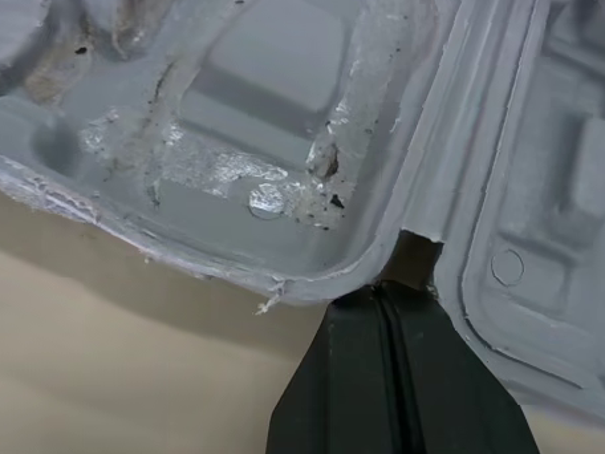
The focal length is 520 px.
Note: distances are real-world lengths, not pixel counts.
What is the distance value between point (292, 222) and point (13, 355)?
66 mm

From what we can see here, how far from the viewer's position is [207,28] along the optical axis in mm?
116

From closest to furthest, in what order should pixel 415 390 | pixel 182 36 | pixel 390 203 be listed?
1. pixel 415 390
2. pixel 390 203
3. pixel 182 36

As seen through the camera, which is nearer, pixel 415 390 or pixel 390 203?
pixel 415 390

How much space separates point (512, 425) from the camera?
60 mm

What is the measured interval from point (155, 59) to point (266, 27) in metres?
0.025

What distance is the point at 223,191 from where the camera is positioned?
0.104 metres

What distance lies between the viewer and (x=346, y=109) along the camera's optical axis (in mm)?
114

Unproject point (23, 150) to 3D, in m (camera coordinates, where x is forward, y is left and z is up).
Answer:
(0.085, 0.044, 0.012)

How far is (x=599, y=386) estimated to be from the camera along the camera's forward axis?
0.088 metres

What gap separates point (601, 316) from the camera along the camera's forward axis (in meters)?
0.103

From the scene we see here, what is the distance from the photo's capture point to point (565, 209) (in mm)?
107

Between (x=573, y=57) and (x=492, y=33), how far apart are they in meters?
0.039

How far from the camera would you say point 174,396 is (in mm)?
113

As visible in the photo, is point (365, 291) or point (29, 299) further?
point (29, 299)

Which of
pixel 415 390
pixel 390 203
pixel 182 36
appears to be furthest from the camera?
pixel 182 36

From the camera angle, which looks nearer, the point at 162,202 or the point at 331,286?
the point at 331,286

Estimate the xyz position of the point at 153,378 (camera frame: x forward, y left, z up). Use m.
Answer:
(0.113, 0.032, -0.033)

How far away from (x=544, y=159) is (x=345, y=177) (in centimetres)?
4.8

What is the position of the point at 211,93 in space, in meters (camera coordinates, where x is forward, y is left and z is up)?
(0.110, 0.019, 0.027)

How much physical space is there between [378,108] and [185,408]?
0.256ft

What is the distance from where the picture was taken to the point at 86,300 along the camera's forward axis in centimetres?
11.5

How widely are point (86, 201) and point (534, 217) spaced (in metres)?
0.087
